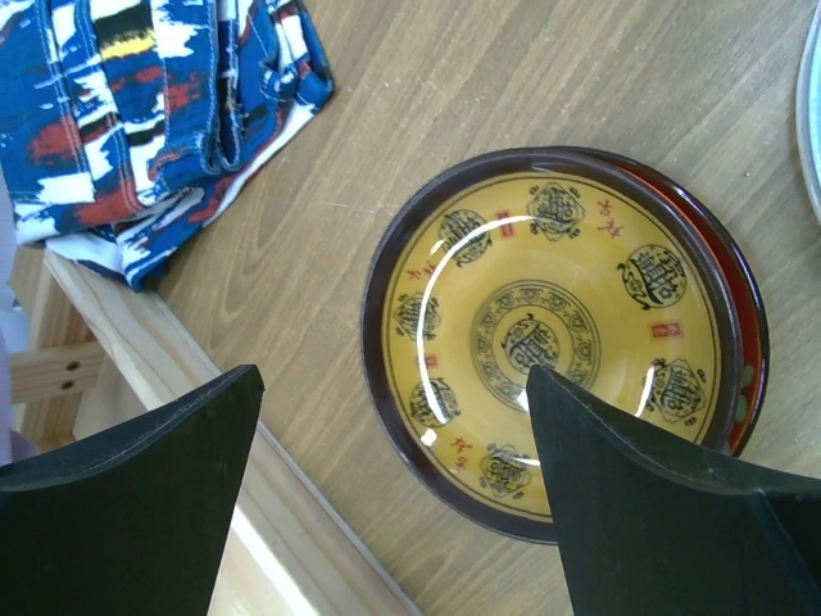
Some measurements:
Pulling the plate near <534, 256> to centre it in the picture: is the leading edge its right or left side? left
If the camera rolled a half turn around its lens axis, which side of the image would the plate near <534, 256> be on, left or right? left
